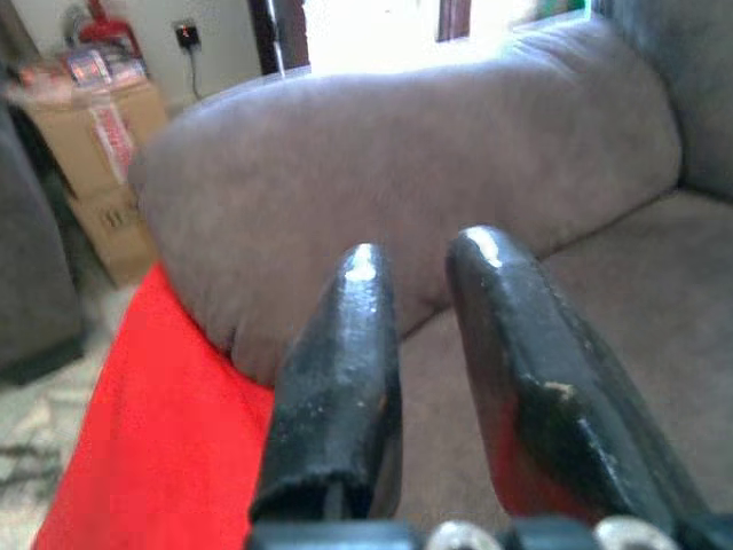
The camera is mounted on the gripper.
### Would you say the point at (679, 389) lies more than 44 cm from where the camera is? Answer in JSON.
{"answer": false}

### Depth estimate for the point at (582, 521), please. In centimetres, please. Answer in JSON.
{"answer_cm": 6.4}

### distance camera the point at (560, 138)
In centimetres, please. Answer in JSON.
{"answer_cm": 43.4}

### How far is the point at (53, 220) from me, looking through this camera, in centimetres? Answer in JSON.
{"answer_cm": 79.4}

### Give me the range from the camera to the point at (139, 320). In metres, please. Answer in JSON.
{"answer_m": 0.373}

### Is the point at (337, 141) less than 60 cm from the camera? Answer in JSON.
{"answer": true}

